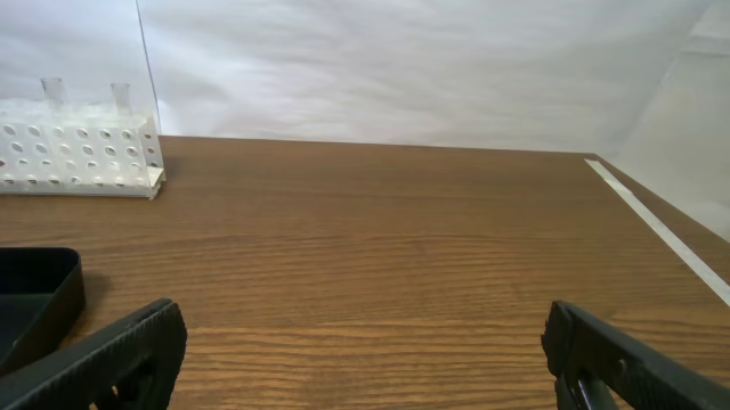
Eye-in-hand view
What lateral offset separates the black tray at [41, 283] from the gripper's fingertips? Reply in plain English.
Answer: My estimate is 264 millimeters left.
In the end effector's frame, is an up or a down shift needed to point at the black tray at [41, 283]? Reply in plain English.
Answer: It's down.
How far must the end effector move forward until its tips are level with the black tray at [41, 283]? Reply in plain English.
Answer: Approx. 158 millimeters.
